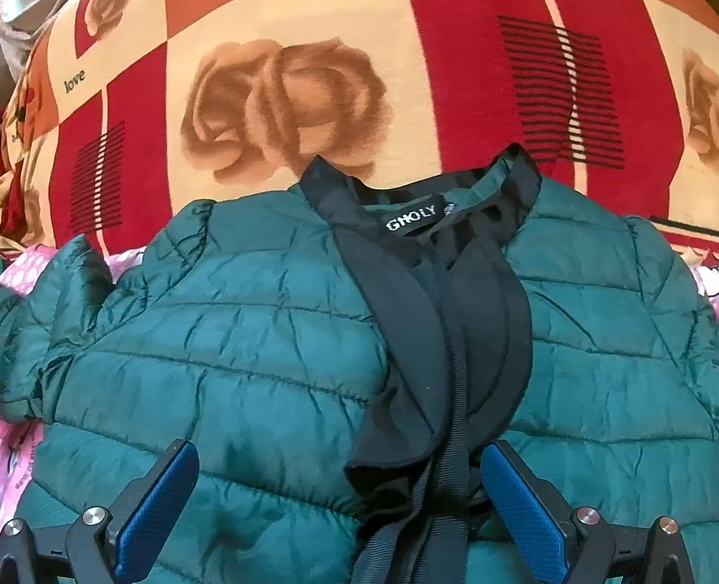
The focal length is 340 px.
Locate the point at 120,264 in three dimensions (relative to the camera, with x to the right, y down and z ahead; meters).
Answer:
(-0.250, -0.040, 0.292)

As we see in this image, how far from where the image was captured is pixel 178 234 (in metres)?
0.246

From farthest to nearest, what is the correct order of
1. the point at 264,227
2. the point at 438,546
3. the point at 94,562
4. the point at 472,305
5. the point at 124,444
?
the point at 264,227
the point at 472,305
the point at 124,444
the point at 438,546
the point at 94,562

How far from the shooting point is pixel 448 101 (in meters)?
0.234

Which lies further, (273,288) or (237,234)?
(237,234)

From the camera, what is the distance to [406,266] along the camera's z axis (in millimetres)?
191

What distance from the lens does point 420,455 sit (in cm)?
11.3

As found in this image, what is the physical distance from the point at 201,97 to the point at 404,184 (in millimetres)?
217

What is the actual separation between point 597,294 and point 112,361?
300mm

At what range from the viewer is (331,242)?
0.226m

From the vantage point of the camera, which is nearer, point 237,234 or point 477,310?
point 477,310

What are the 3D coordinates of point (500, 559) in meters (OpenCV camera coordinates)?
(0.054, 0.092, 0.085)

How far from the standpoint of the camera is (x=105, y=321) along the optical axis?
17.5cm

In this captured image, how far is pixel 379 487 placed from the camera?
10.3cm

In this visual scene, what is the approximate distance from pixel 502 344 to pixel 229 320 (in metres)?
0.145

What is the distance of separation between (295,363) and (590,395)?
0.151 meters

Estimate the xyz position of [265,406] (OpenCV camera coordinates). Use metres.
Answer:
(-0.041, 0.050, 0.136)

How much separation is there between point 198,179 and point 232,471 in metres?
0.275

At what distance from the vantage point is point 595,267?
18.6 centimetres

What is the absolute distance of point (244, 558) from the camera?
88 mm

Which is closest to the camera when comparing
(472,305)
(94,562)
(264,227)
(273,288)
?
(94,562)

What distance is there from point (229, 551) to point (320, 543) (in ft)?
0.117
